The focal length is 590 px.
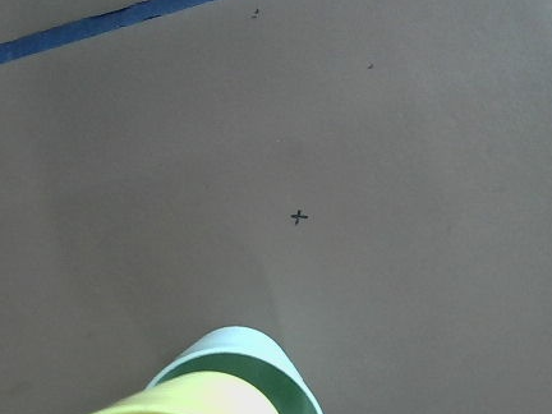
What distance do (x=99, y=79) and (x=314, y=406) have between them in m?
0.192

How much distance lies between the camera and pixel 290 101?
0.998 ft

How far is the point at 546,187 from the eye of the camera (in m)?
0.309

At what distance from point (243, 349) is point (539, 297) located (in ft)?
0.551

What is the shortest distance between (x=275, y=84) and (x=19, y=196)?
0.144 meters

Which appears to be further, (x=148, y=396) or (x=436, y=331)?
(x=436, y=331)

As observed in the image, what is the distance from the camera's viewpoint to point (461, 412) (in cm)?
31.1

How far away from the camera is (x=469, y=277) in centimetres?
30.9

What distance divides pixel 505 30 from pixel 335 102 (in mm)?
93

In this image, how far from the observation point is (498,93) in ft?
1.008

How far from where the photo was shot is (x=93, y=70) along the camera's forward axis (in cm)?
30.1

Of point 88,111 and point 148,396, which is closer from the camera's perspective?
point 148,396

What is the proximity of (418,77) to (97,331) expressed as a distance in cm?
21.1

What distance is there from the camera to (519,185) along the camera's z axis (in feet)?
1.013

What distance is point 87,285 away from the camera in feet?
0.996

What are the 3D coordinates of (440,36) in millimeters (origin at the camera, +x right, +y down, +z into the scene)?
(83, -87, 305)

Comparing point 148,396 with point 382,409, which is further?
point 382,409

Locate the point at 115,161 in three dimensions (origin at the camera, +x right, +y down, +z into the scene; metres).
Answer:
(-0.083, -0.024, 0.302)

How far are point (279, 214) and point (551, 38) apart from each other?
0.537 ft

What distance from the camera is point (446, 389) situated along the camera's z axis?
31.1cm

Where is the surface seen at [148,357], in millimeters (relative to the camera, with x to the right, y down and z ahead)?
(-66, 79, 305)
